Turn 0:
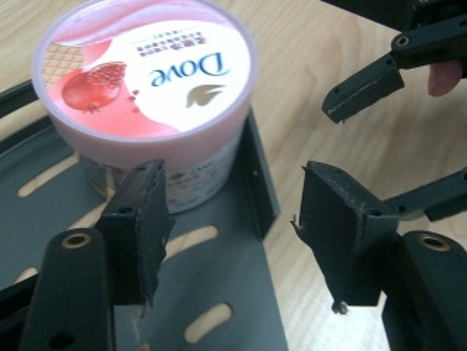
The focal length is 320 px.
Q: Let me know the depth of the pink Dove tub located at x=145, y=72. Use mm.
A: 129
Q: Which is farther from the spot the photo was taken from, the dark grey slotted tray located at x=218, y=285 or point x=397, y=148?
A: point x=397, y=148
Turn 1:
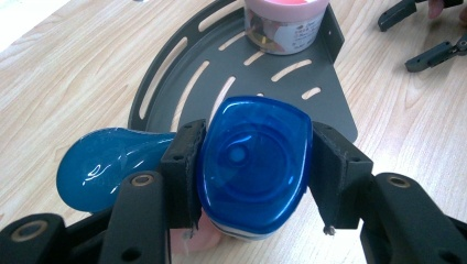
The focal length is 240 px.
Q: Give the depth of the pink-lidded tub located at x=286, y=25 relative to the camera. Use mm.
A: 249
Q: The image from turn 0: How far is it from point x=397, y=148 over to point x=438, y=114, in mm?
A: 50
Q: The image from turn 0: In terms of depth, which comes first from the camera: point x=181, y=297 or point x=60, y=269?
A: point x=60, y=269
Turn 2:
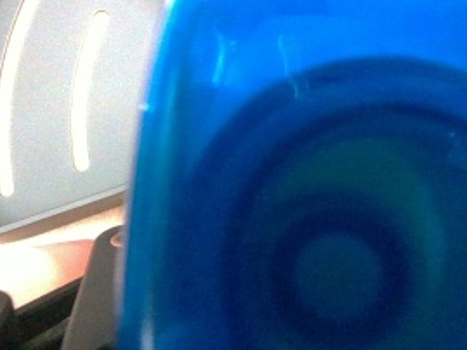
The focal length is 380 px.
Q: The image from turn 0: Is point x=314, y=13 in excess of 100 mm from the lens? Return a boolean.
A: true
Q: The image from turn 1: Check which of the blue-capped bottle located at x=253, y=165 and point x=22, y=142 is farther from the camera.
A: point x=22, y=142
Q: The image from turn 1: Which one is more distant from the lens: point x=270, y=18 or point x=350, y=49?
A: point x=350, y=49
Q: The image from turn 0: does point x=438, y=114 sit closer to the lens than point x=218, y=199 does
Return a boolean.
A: false
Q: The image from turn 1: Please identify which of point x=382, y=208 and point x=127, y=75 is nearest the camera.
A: point x=382, y=208
